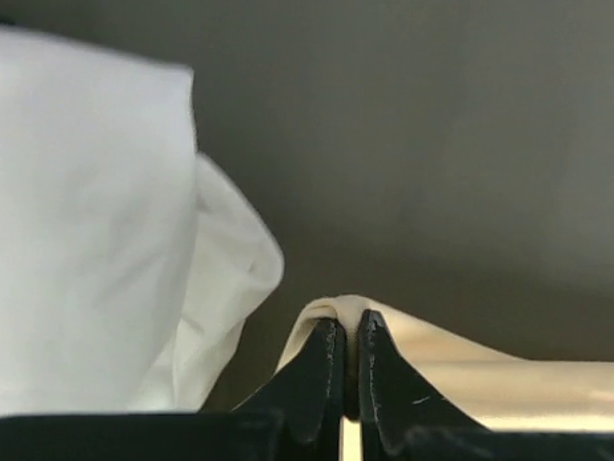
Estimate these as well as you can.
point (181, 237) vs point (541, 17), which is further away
point (541, 17)

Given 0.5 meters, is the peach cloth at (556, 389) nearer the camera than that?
yes

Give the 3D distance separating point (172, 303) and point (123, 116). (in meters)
0.051 meters

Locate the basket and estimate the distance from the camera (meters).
no basket visible

